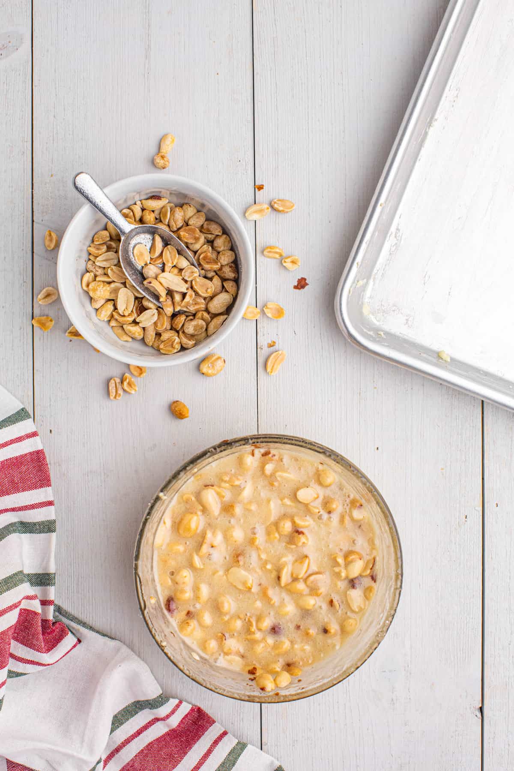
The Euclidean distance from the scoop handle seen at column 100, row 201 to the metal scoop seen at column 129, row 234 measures 1in.
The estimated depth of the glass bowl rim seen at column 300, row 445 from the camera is 22in.
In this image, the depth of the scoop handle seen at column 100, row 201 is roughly 22in.
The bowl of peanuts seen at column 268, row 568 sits 23in from the camera.
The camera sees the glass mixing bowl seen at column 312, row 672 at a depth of 23in.
